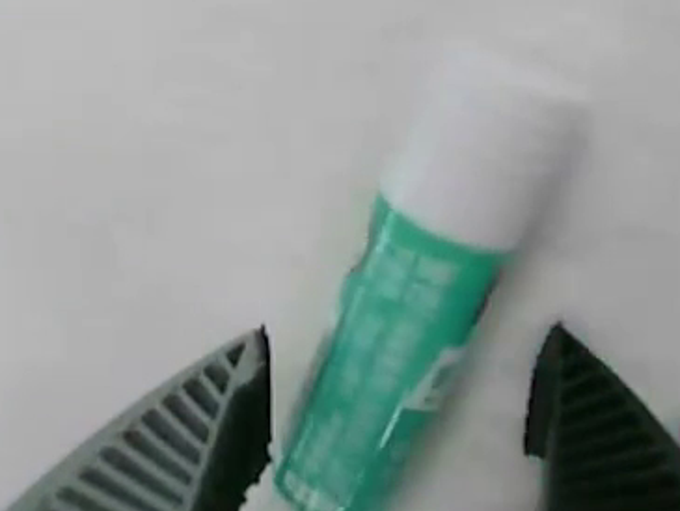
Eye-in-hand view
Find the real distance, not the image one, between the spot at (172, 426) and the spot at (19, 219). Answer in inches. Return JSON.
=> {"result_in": 3.6}
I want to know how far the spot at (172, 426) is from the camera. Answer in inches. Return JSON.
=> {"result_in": 4.2}
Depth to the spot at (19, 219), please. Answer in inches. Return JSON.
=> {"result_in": 7.1}
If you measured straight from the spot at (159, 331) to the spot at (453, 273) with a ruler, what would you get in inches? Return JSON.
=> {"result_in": 2.7}
